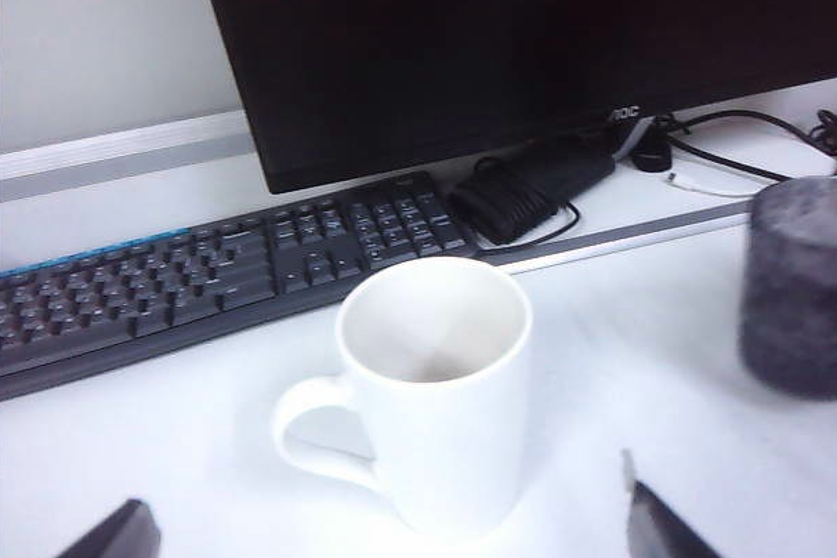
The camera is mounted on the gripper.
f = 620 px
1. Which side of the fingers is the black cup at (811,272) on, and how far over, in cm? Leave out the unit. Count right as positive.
+18.2
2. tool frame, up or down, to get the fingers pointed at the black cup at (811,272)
down
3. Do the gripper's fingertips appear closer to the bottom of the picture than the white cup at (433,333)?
yes
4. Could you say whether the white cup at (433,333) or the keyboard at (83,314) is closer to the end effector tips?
white cup
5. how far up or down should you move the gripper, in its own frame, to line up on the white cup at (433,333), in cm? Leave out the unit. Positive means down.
+10.6
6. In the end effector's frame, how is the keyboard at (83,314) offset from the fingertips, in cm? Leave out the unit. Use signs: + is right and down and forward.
-25.1, +17.1, +30.5
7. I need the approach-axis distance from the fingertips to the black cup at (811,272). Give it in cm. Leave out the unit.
19.9
